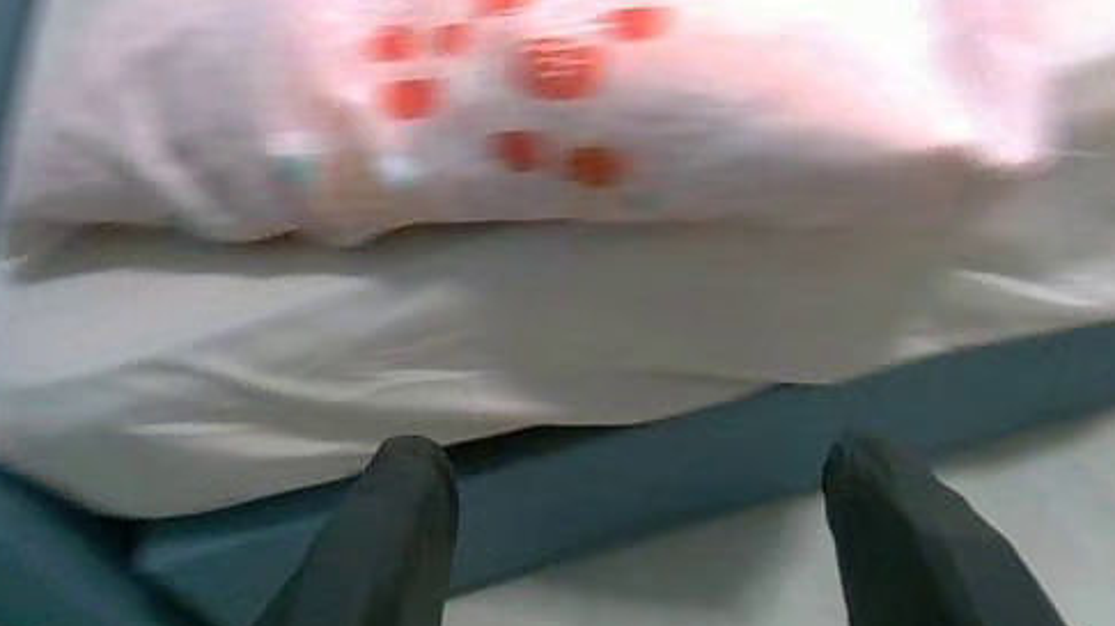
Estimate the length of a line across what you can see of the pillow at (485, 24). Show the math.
True size ≈ 56.9 cm
Edge pixels: (81, 42), (1030, 2)
Apparent size = √((1030 − 81)² + (42 − 2)²) = 950 px
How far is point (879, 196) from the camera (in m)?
0.445
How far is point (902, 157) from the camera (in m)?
0.424
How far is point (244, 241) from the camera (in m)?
0.586
